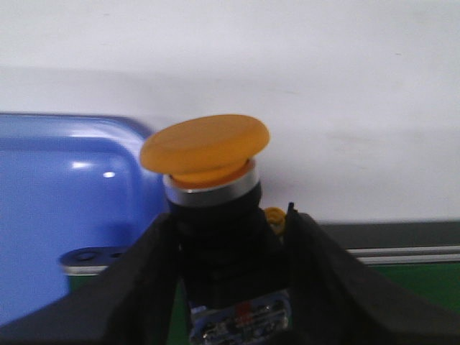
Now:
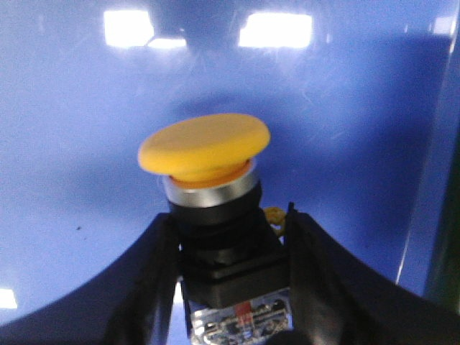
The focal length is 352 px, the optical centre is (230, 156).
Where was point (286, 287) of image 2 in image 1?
moved
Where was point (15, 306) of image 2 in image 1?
out of view
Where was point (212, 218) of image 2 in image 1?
moved
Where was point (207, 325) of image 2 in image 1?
moved
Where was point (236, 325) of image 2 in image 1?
moved
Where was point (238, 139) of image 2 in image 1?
moved
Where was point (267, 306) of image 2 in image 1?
moved
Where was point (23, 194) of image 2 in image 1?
out of view
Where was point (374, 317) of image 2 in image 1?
on the gripper
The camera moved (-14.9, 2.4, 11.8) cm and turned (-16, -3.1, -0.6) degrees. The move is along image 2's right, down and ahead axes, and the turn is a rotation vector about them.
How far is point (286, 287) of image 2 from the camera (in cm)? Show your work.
Match in image 1: it moved, so can't triangulate
Depth ≈ 11.6 cm
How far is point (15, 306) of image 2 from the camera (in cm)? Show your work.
Match in image 1: out of view, so can't triangulate
Depth ≈ 17.9 cm
